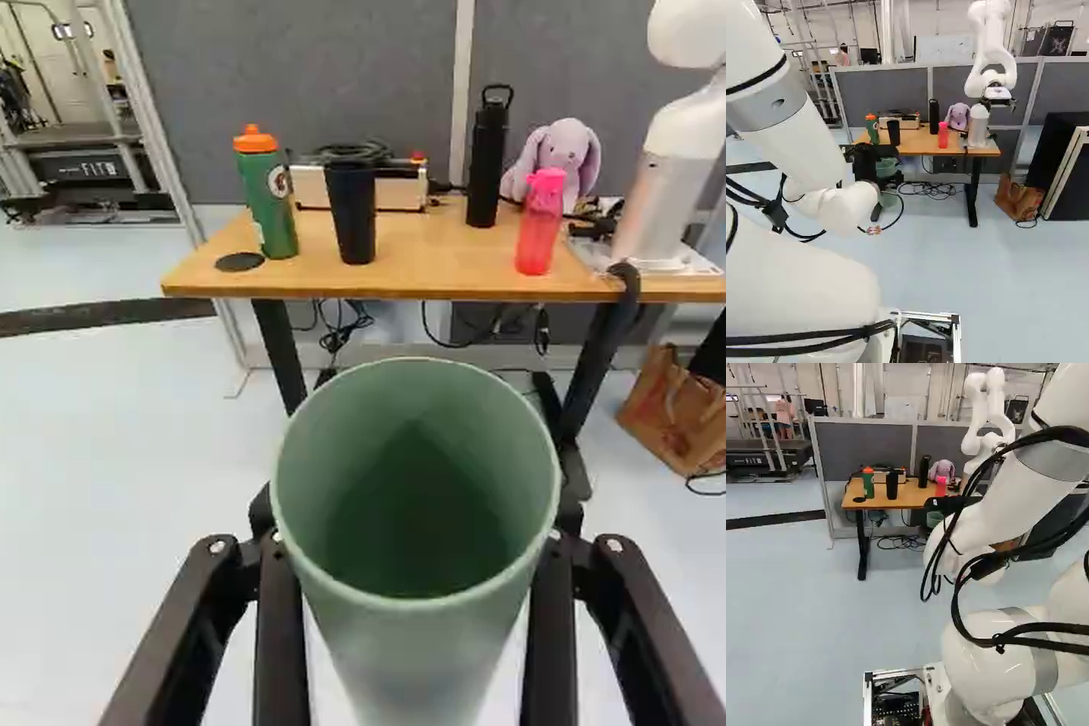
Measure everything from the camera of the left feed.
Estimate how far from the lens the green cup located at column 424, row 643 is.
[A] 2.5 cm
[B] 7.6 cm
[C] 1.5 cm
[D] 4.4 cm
B
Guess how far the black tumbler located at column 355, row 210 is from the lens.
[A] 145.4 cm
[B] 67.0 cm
B
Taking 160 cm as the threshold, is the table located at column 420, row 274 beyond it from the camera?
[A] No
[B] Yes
A
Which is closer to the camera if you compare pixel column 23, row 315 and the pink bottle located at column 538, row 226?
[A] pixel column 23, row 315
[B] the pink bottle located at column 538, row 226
B
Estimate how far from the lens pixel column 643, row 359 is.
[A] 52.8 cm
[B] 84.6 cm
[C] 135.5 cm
C
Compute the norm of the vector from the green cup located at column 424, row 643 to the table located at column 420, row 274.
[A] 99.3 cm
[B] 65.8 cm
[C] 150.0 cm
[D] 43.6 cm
B
